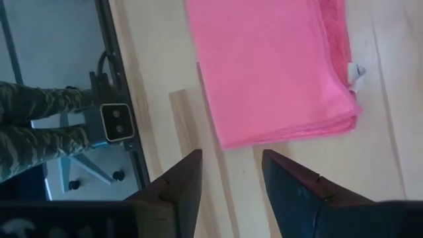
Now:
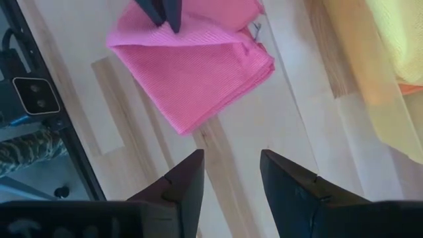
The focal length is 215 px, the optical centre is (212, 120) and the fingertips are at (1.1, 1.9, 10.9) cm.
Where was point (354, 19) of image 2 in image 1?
out of view
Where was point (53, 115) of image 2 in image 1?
[127, 139]
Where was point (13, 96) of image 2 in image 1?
[98, 123]
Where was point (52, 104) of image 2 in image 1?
[128, 129]
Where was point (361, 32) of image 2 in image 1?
out of view
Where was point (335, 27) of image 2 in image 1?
out of view
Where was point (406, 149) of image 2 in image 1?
out of view
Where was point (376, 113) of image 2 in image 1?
out of view
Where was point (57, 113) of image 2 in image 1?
[131, 137]
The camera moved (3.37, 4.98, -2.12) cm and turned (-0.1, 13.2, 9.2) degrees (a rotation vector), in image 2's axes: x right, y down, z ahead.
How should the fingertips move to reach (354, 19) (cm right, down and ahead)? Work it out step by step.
Match in image 1: out of view, so can't triangulate
Depth ~ 20.1 cm
Right of the camera ~ 13.5 cm
Down from the camera ~ -9.5 cm
From the fingertips = (right, down, depth) - fingertips = (13.5, -9.5, 20.1) - (1.1, 1.9, 10.9) = (12.4, -11.4, 9.2) cm
If I closed now, would that point be between the fingertips? no
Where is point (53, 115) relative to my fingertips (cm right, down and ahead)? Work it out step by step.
Match in image 1: (127, 139)
Lens distortion: small
Corrected for the turn = (127, 139) rotated by (0.1, -13.2, -9.2) degrees = (68, 160)
Disparity in y = 160 - 115 = 45 px
Pixels from centre = 160 - 120 = 40 px
Depth = (focal length * move down - pixels from centre * move ahead) / disparity = (215 * 4.98 - 40 * (-2.12)) / 45 = (1070.7 - (-84.8)) / 45 = 1155.5 / 45 = 25.7 cm
Right of the camera ~ -19.3 cm
Down from the camera ~ -0.6 cm
From the fingertips = (right, down, depth) - fingertips = (-19.3, -0.6, 25.7) - (1.1, 1.9, 10.9) = (-20.4, -2.5, 14.8) cm
If I closed now, would that point be between the fingertips? no
